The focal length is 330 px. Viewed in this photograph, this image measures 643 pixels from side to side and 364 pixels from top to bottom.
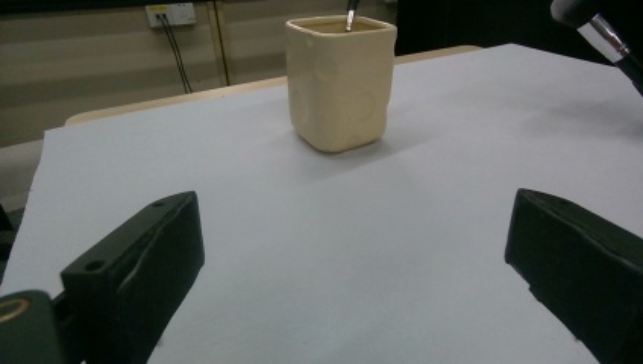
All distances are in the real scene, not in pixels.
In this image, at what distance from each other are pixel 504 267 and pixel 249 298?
0.158m

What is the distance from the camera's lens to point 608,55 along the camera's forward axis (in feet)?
1.087

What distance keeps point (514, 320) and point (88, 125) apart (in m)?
0.446

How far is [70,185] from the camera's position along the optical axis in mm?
281

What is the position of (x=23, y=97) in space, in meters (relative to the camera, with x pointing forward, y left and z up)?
(1.141, 1.043, 0.295)

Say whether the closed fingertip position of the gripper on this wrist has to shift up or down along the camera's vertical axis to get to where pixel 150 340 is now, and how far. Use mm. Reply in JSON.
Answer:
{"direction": "down", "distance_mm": 25}

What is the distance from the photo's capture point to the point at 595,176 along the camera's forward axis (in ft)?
0.940

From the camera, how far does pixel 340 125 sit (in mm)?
295

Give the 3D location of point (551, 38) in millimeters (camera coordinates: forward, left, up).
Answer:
(1033, -726, 455)

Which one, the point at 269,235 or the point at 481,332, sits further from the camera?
the point at 269,235

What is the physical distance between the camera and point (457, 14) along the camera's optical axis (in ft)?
4.520

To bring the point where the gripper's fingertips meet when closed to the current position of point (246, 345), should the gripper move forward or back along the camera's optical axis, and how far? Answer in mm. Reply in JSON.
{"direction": "forward", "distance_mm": 54}

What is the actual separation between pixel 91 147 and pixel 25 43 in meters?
1.131

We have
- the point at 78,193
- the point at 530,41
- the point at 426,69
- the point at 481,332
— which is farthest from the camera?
the point at 530,41

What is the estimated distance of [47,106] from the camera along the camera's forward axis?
118.8 cm

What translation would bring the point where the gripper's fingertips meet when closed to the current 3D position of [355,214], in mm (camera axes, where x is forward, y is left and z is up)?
(133, -15, -17)

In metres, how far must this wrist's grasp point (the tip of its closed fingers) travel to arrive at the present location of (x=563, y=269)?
0.061

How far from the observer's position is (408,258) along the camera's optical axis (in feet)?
0.696

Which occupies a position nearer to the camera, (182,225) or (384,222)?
(182,225)

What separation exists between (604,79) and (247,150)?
0.537 metres

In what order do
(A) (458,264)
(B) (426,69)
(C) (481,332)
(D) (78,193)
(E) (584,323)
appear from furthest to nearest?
1. (B) (426,69)
2. (D) (78,193)
3. (A) (458,264)
4. (C) (481,332)
5. (E) (584,323)

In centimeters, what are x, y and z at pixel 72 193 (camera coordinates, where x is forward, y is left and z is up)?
(27.3, 20.9, -0.9)

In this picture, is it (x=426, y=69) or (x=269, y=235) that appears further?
(x=426, y=69)

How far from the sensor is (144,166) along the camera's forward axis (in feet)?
1.002

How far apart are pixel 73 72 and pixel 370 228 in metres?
1.394

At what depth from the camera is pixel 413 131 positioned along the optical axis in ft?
1.178

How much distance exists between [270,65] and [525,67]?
1.250 m
